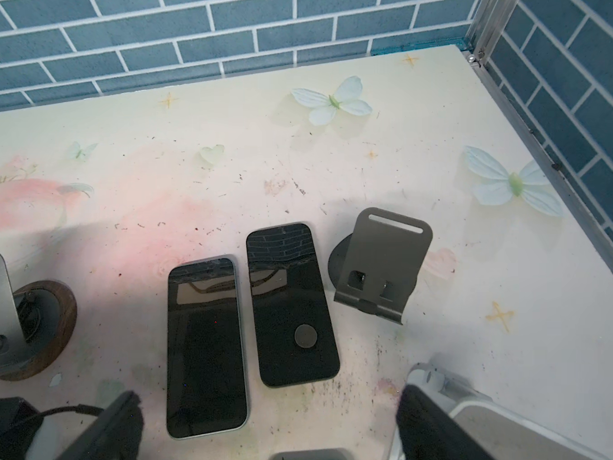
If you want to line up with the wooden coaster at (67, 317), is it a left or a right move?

left

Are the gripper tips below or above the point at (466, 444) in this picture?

above

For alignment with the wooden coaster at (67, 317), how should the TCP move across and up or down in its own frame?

20.0cm to the left, 12.9cm down

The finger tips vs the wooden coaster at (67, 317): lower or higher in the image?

lower

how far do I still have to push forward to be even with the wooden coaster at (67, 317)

about 18.2cm

